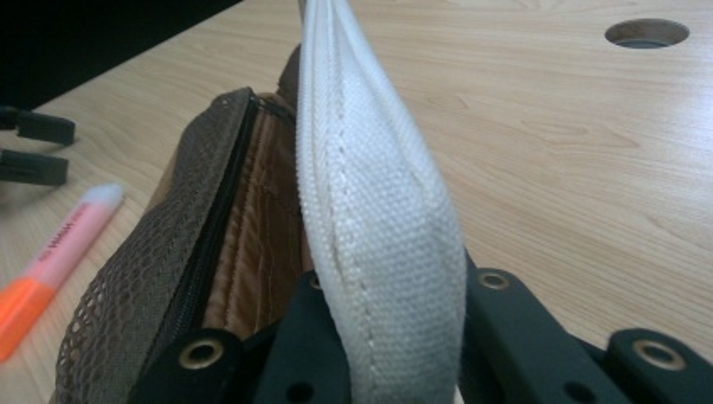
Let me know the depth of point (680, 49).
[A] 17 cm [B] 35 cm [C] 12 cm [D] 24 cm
[D] 24 cm
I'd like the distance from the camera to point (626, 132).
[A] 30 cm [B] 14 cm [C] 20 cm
[C] 20 cm
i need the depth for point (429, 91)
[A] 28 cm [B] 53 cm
[A] 28 cm
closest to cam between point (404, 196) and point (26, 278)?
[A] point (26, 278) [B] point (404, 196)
[B] point (404, 196)
